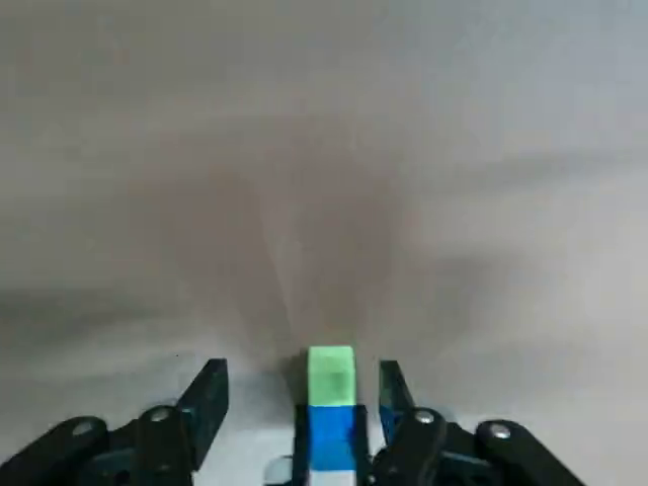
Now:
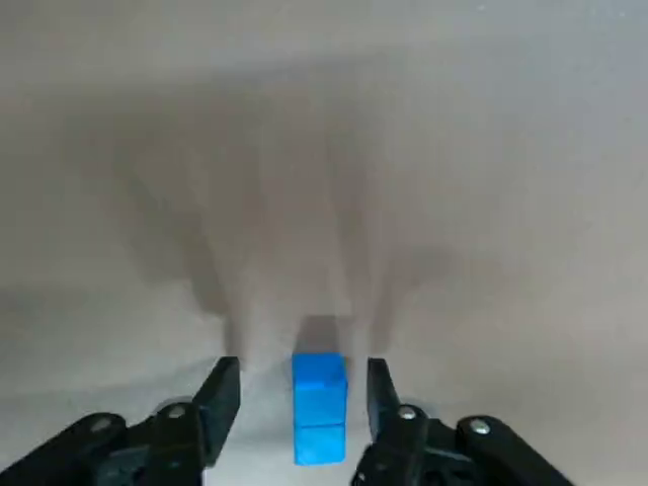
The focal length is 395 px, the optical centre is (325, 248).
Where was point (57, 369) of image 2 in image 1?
[123, 396]
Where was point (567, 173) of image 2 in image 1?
[529, 238]
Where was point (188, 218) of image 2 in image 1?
[219, 283]
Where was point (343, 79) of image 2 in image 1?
[335, 175]
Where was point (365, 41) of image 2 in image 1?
[350, 146]
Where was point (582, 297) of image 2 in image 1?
[552, 338]
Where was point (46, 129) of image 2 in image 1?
[113, 222]
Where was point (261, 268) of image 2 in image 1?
[276, 320]
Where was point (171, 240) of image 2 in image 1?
[206, 300]
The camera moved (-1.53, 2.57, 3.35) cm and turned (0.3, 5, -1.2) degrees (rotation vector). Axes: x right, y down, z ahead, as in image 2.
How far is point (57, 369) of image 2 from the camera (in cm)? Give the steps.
Same point in image 1: (123, 396)
Lens distortion: small
Corrected for the turn = (123, 396) rotated by (-0.3, -5, 1.2) degrees = (74, 401)
Parallax in y = 401 - 369 = 32 px
Pixels from centre = 401 - 248 = 153 px
Depth = (focal length × move down - pixels from centre × move ahead) / parallax = (395 × 2.57 - 153 × 3.35) / 32 = (1015.15 - 512.55) / 32 = 502.6 / 32 = 15.7 cm
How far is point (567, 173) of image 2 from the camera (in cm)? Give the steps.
Same point in image 1: (529, 238)
Lens distortion: small
Corrected for the turn = (529, 238) rotated by (-0.3, -5, 1.2) degrees = (487, 244)
Parallax in x = 487 - 567 = -80 px
Pixels from centre = 487 - 325 = 162 px
Depth = (focal length × move right - pixels from centre × move ahead) / parallax = (395 × (-1.53) - 162 × 3.35) / (-80) = (-604.35 - 542.7) / (-80) = -1147.05 / (-80) = 14.3 cm
